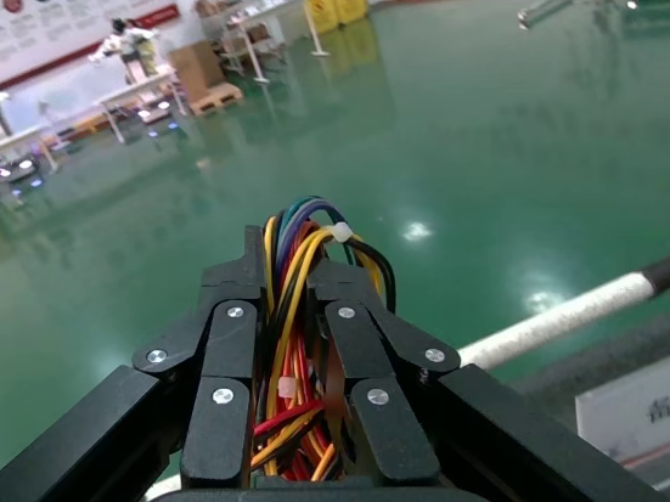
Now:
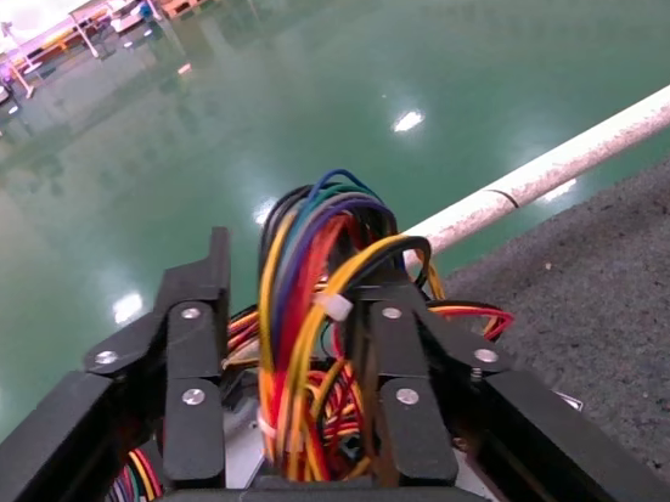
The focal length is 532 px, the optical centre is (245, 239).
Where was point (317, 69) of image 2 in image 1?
[325, 181]
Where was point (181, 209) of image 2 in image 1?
[180, 302]
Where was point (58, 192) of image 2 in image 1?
[67, 265]
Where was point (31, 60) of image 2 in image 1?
[60, 138]
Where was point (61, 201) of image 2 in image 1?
[67, 278]
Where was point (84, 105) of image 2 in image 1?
[103, 186]
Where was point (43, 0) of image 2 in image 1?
[80, 85]
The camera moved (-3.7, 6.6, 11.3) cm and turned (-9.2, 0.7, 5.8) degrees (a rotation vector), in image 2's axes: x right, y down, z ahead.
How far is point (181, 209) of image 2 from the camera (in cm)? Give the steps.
Match in image 1: (180, 302)
Lens distortion: small
Without the rotation = (180, 302) rotated by (9.2, -0.7, -5.8) degrees = (176, 223)
Disparity in y = 223 − 209 = 14 px
Pixels from centre = 223 − 239 = -16 px
Depth = (focal length × move down − pixels from centre × move ahead) / disparity = (532 × 6.6 − (-16) × 11.3) / 14 = (3511.2 − (-180.8)) / 14 = 3692 / 14 = 263.7 cm
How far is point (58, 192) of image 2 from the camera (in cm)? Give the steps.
Match in image 1: (67, 265)
Lens distortion: small
Without the rotation = (67, 265) rotated by (9.2, -0.7, -5.8) degrees = (59, 198)
Disparity in y = 198 − 192 = 6 px, too small to triangulate
Depth by eye ≈ 370.8 cm
